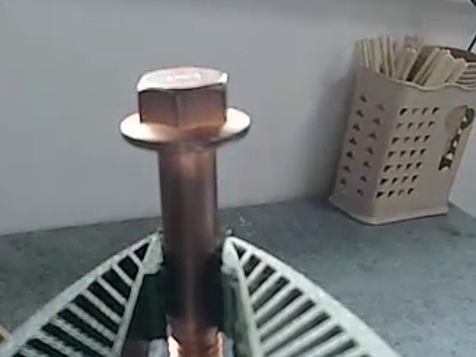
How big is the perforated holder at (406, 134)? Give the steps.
Physical size: about 15.8 cm
Opposite edges: (391, 220), (419, 86)
Size in the image = sqrt((419 - 391)^2 + (220 - 86)^2) = 137 px
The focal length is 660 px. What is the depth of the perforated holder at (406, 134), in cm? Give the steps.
Depth = focal length * physical size / size in the image = 660 * 15.8 / 137 = 76.1 cm
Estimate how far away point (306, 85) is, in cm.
68.2
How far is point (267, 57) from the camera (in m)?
0.638
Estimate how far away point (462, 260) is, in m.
0.675
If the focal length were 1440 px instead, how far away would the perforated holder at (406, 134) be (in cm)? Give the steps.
Depth = focal length * physical size / size in the image = 1440 * 15.8 / 137 = 166.1 cm
